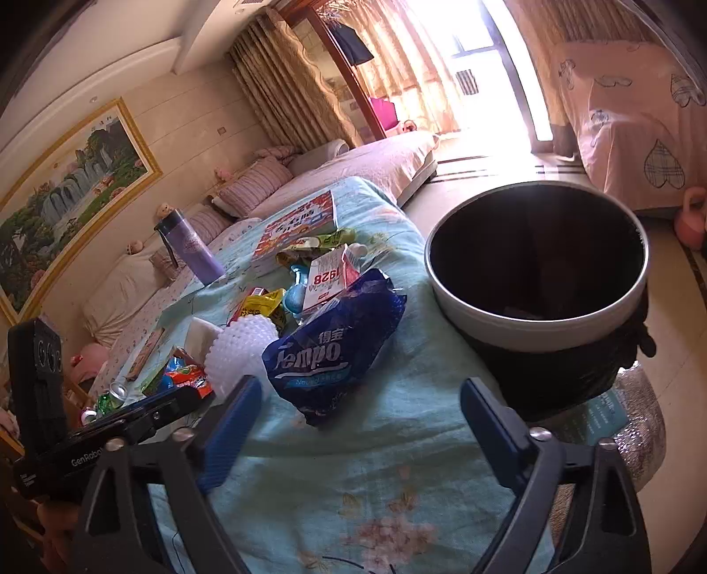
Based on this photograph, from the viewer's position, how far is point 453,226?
0.259 meters

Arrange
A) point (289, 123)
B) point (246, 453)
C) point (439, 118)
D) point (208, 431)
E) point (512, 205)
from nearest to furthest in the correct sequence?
point (208, 431), point (246, 453), point (512, 205), point (289, 123), point (439, 118)

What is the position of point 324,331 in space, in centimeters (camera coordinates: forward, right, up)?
(16.5, -2.1, -1.7)

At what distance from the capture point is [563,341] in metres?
0.122

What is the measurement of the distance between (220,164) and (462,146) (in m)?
2.449

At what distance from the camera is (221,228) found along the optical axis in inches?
79.44

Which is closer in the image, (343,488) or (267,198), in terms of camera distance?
(343,488)

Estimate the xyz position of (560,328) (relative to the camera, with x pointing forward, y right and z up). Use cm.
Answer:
(11.9, 11.0, -1.4)

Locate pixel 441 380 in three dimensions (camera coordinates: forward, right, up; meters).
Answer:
(0.154, 0.049, -0.046)

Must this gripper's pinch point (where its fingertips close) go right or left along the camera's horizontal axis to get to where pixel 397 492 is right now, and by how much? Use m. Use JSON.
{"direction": "right", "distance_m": 0.019}

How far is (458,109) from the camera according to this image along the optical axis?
2.554m

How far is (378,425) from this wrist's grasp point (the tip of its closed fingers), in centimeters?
4.3

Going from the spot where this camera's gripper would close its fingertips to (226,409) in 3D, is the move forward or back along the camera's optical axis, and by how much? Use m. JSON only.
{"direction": "back", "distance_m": 0.044}

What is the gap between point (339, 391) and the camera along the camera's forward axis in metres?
0.165

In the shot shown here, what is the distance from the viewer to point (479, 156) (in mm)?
1893

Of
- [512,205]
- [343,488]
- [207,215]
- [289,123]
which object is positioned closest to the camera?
[343,488]

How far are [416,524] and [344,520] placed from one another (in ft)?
0.142

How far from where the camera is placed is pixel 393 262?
0.271m

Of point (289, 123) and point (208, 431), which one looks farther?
point (289, 123)

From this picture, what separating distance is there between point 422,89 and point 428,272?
3639mm

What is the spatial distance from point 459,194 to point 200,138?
247.2 centimetres

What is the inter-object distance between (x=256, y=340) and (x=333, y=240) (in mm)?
192

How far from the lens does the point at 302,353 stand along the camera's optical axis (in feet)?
0.540

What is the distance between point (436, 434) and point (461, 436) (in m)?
0.014

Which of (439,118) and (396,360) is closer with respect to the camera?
(396,360)

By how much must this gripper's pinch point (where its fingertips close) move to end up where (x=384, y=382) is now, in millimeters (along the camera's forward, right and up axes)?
(47, 16, -16)

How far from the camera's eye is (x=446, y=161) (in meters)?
2.064
